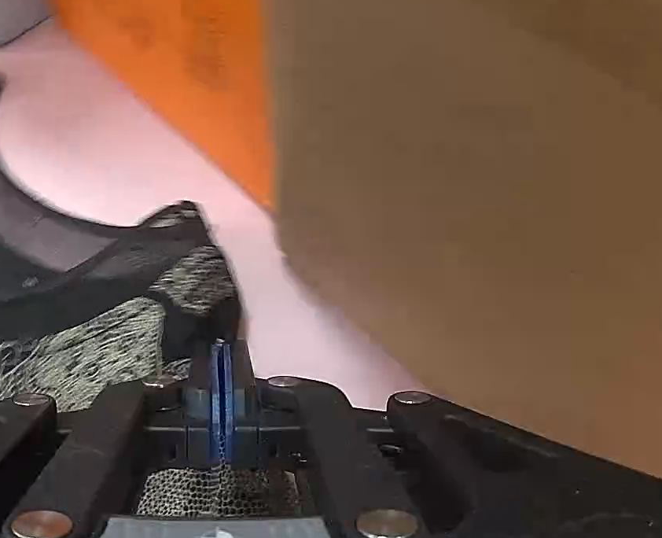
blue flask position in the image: No blue flask visible
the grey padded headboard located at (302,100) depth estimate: No grey padded headboard in this image
